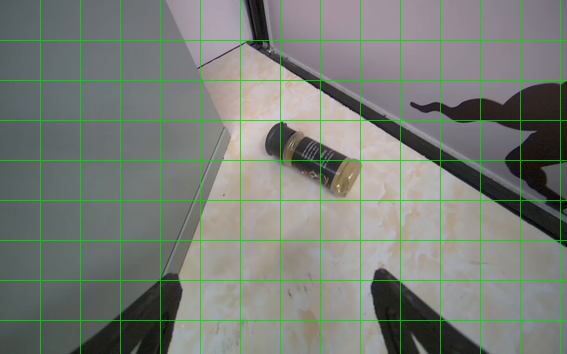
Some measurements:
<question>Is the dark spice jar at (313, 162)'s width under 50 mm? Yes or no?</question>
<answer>Yes.</answer>
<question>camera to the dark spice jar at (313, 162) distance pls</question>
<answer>207 mm.</answer>
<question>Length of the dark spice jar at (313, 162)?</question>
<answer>107 mm.</answer>
